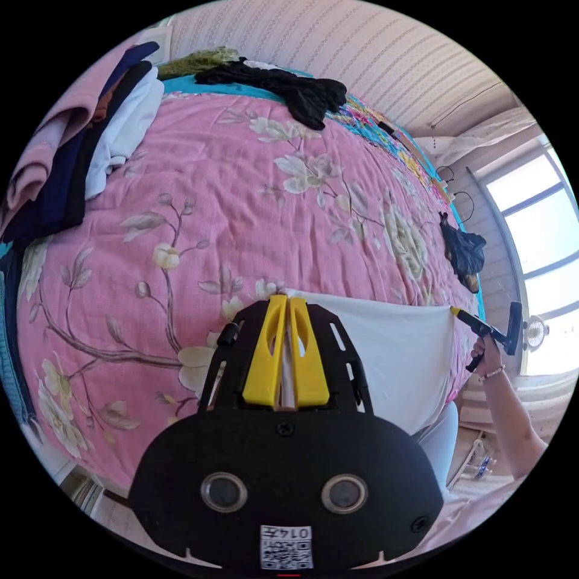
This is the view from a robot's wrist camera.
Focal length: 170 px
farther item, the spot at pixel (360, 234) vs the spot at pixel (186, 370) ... the spot at pixel (360, 234)
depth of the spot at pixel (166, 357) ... 13.3 cm
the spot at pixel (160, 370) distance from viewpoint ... 12.9 cm
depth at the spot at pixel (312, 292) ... 21.9 cm
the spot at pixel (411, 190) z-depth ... 43.7 cm
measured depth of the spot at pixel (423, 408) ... 27.3 cm
